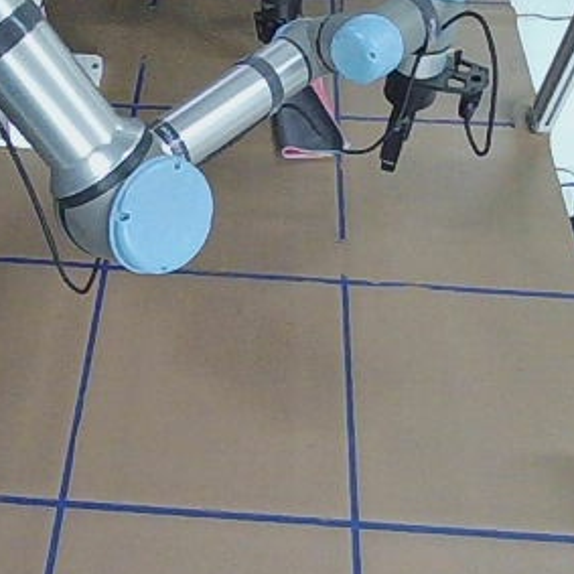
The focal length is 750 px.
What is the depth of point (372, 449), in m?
1.07
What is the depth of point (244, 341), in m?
1.17
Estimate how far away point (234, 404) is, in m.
1.11
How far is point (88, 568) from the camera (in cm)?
97.4
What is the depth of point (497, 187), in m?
1.36
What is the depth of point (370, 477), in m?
1.04
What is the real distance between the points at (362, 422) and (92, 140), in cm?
61.4
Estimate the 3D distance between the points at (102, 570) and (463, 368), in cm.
61.0
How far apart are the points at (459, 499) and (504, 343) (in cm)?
27.7
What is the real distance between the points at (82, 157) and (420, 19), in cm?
47.3
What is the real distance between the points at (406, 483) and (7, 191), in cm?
83.9
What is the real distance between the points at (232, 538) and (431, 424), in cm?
33.6
